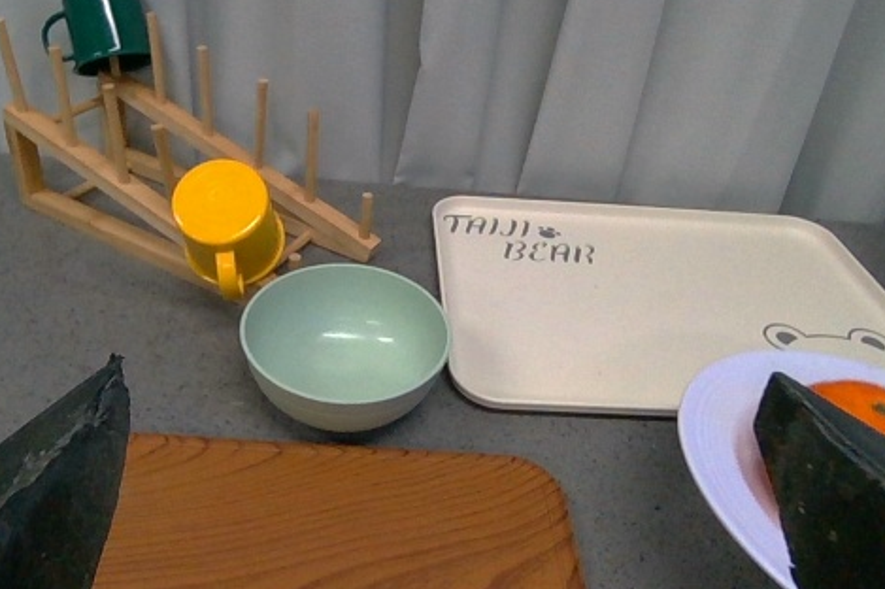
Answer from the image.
In the wrist camera image, the vertical offset of the plate at (721, 397) from the gripper's pointing line is 0.212 meters down.
The horizontal offset in the image from the tool tip to the orange is 0.265 meters to the right.
I need to move sideways to line up with the plate at (721, 397), and the move is 0.190 meters to the right.
The TCP, moving up or down in the tool frame to center on the orange, needs to go 0.206 meters down.
